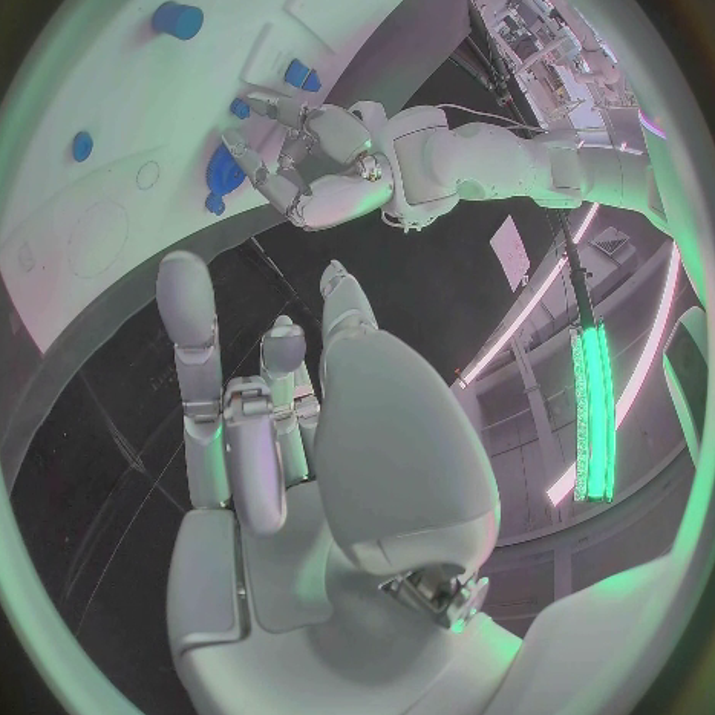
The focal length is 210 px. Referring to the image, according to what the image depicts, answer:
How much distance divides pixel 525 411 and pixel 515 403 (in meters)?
0.193

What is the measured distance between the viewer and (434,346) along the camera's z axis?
3.658ft

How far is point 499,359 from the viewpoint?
2.743 meters

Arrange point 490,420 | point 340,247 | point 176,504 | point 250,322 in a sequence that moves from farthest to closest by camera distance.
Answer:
1. point 490,420
2. point 340,247
3. point 250,322
4. point 176,504

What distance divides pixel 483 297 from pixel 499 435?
2156 millimetres

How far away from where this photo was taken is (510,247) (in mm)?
934

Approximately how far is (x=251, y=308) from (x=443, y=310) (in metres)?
0.948

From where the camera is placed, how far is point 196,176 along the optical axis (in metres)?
0.149

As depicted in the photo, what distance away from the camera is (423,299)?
104.2 cm

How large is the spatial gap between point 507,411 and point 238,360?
3.074 m

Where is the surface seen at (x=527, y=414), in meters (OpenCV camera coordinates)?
(2.233, 0.593, 2.183)

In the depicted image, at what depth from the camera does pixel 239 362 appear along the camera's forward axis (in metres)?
0.731

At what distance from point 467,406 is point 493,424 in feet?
1.652

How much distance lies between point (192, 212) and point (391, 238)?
0.913 metres

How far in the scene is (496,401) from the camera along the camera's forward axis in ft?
8.616

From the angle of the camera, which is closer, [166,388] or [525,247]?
[166,388]

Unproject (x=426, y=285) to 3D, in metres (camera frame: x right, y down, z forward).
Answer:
(0.357, -0.296, 1.022)

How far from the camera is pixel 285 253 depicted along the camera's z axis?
99.3 centimetres

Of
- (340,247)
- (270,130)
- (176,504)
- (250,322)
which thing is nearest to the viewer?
(270,130)

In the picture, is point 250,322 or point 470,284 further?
point 470,284

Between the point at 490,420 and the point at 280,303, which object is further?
the point at 490,420

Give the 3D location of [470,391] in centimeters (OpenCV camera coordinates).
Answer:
(161.3, 38.3, 271.6)

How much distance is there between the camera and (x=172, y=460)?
0.480m
